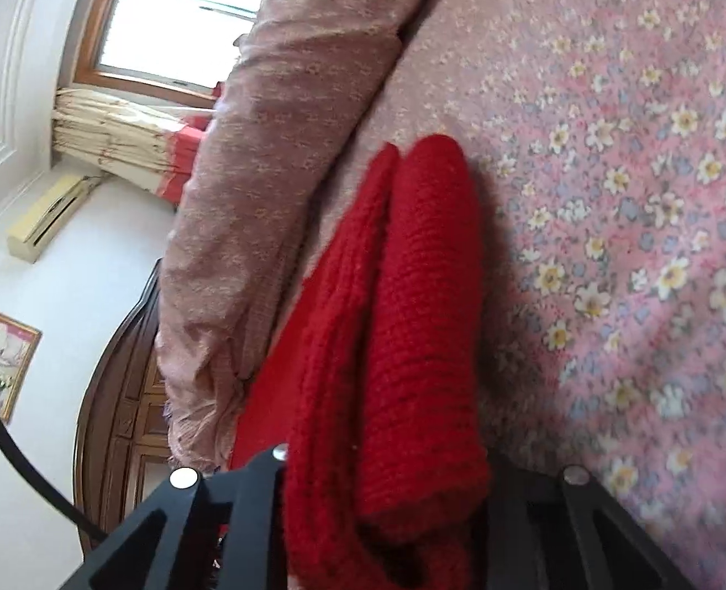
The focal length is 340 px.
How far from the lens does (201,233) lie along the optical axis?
349 millimetres

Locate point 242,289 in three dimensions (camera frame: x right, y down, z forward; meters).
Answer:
(-0.140, -0.006, 0.378)

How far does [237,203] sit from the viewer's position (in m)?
0.326

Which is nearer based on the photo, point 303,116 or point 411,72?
point 411,72

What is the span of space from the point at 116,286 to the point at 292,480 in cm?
214.1

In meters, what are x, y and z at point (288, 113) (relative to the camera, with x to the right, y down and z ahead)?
(-0.072, -0.173, 0.285)

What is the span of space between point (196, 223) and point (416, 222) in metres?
0.327

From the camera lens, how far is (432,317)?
0.261ft

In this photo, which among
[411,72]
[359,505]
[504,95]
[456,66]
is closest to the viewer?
[359,505]

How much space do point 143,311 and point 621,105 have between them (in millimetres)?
2038

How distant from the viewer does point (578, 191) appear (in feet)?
0.289

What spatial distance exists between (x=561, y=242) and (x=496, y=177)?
0.047 meters

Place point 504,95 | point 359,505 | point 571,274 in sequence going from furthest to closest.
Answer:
1. point 504,95
2. point 571,274
3. point 359,505

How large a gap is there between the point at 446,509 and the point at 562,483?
3.2 centimetres

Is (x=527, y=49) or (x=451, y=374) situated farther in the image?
(x=527, y=49)

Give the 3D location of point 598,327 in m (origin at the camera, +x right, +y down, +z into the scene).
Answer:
(0.063, 0.009, 0.075)

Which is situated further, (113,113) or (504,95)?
(113,113)

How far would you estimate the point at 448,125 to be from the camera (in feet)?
0.546

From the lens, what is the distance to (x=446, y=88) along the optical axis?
0.581 ft

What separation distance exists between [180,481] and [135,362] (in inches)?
69.42

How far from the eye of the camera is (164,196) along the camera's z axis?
7.021ft

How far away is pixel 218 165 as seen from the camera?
1.022 ft

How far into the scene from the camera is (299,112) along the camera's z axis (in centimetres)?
28.6
